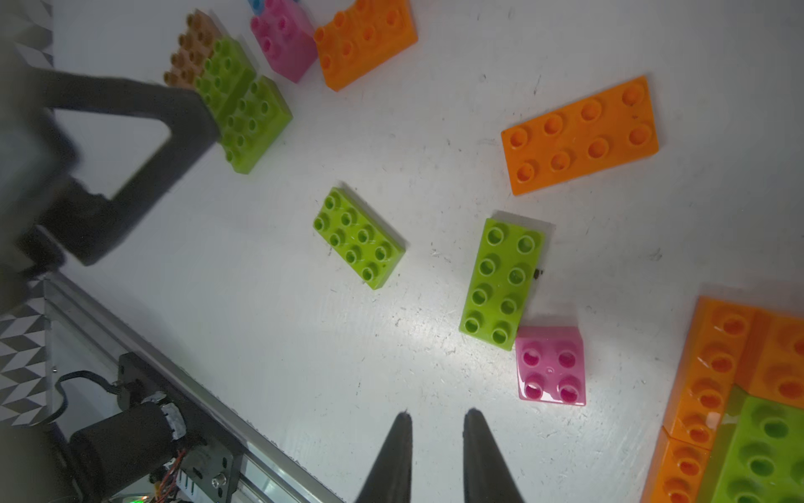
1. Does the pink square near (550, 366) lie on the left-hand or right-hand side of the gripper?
Right
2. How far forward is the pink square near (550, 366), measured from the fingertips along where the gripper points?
4.0 centimeters
